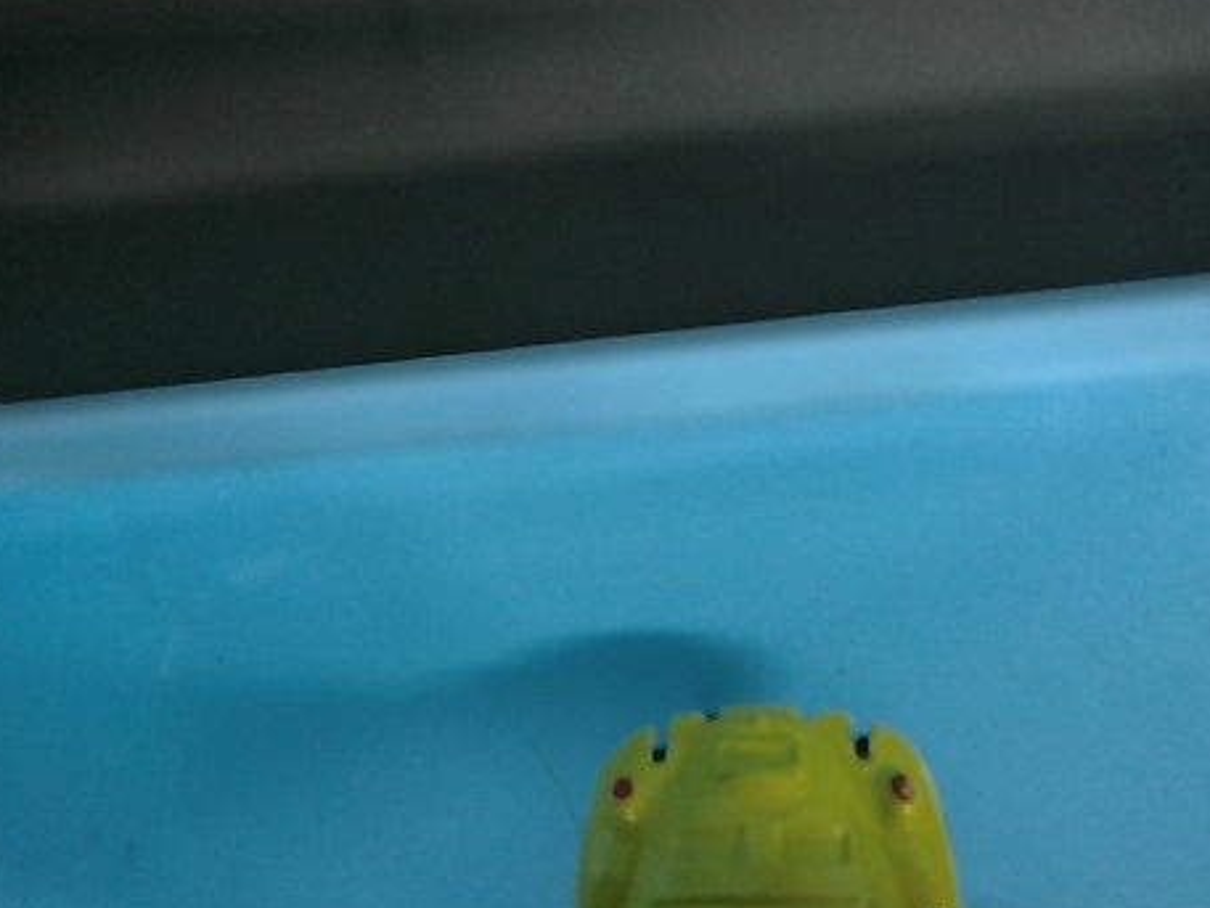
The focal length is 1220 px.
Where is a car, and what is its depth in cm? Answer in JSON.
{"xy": [763, 888], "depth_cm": 12.4}
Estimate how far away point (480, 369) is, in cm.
17.3
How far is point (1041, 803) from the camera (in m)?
0.179
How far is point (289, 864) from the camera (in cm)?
18.7
